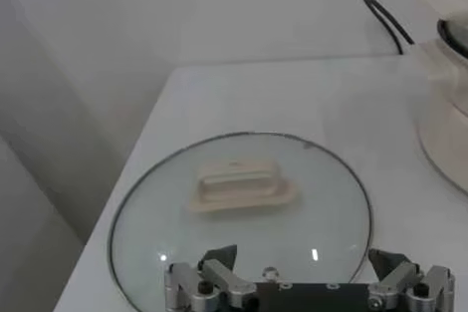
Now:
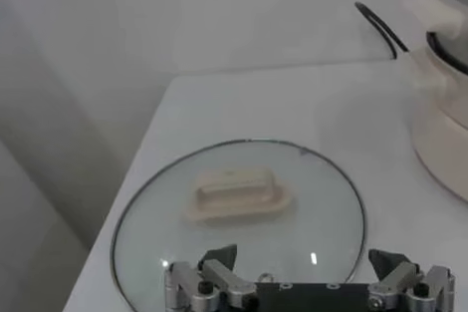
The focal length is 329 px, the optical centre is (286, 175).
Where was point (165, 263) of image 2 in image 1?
[164, 258]
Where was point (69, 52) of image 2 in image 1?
[68, 40]
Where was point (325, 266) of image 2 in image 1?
[327, 263]
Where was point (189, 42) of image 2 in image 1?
[192, 33]
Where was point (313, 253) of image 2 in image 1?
[314, 249]
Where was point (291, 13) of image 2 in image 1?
[296, 5]
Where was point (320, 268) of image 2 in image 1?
[322, 265]
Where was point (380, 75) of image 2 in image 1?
[386, 70]
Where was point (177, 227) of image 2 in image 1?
[177, 220]
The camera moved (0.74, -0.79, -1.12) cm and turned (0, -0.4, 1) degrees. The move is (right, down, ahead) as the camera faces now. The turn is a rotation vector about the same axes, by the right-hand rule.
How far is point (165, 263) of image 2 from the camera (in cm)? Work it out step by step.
Match in image 1: (164, 258)
Lens distortion: small
With the camera's turn undone = (164, 258) rotated by (0, 0.4, -1) degrees = (168, 260)
Shift in x = 168 - 165 = 3 px, too small to triangulate
Estimated depth ≈ 33.7 cm
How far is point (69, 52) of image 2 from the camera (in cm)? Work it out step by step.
Match in image 1: (68, 40)
Lens distortion: small
With the camera's turn undone = (68, 40) rotated by (0, 0.4, -1) degrees = (69, 44)
Shift in y = 44 - 52 = -8 px, too small to triangulate
Estimated depth ≈ 60.5 cm
